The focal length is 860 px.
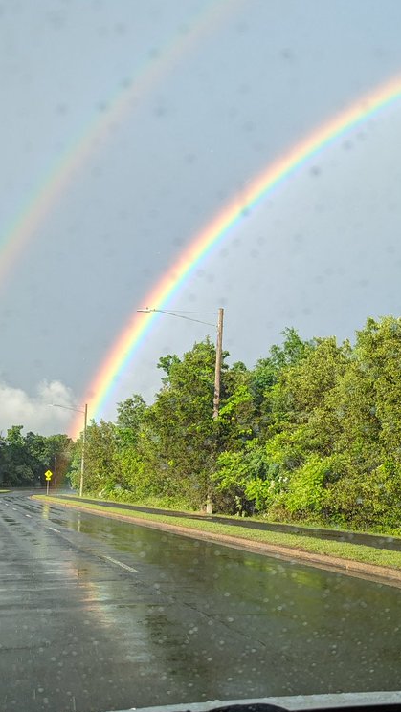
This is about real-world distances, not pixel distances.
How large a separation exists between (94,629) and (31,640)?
0.87 meters

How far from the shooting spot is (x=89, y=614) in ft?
34.1

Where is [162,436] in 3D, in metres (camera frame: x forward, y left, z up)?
(48.18, 2.11, -4.49)

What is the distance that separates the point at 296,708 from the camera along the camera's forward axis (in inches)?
137

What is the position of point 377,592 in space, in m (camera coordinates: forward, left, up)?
(12.66, -2.61, -3.48)

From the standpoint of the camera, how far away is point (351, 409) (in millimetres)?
31982

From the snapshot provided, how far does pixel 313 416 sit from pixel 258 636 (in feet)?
92.3

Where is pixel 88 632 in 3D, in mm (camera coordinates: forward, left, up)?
(9176, 1161, -2888)

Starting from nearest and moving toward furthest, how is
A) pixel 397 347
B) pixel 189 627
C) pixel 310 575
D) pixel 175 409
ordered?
pixel 189 627, pixel 310 575, pixel 397 347, pixel 175 409

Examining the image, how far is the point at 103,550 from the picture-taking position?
19781 millimetres

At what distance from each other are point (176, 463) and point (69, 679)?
39.6 m

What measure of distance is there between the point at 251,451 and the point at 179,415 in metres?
5.42

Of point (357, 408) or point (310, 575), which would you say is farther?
point (357, 408)

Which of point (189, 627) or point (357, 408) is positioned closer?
point (189, 627)

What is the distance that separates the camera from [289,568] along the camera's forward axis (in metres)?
16.4

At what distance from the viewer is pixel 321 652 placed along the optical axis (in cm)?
809

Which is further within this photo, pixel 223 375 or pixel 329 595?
pixel 223 375

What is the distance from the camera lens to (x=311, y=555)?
59.7 ft

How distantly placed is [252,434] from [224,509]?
440 cm

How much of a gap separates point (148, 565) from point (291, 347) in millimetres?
45458

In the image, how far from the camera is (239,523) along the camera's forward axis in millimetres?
31692

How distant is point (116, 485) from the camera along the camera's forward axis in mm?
77560

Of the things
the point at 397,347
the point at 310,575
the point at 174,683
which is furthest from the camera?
the point at 397,347
